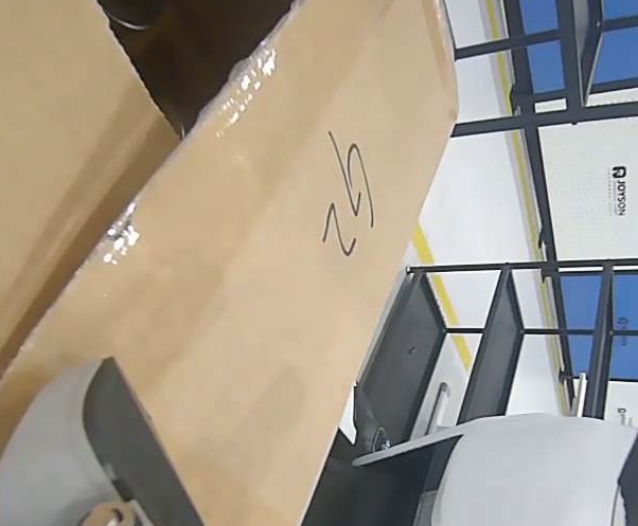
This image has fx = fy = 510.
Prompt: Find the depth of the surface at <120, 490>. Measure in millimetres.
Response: 80 millimetres

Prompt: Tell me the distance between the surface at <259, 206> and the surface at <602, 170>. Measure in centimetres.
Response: 338.4 centimetres

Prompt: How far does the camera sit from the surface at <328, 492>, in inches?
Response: 31.2 inches

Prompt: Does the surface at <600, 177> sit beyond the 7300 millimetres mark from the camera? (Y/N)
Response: N

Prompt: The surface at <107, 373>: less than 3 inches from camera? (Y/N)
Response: N

